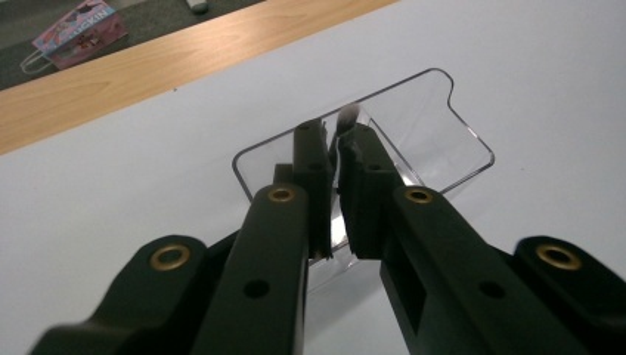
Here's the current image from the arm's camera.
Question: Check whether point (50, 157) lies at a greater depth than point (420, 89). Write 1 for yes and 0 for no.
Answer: 1

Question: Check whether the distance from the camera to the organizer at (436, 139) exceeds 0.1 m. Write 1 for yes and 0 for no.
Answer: 1

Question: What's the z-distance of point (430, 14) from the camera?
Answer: That's 0.362 m.

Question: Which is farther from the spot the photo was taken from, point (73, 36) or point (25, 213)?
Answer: point (73, 36)

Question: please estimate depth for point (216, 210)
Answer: Approximately 0.244 m.

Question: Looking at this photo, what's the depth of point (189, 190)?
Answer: Somewhere near 0.251 m.

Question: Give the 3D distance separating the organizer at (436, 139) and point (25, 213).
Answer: They're about 0.296 m apart.

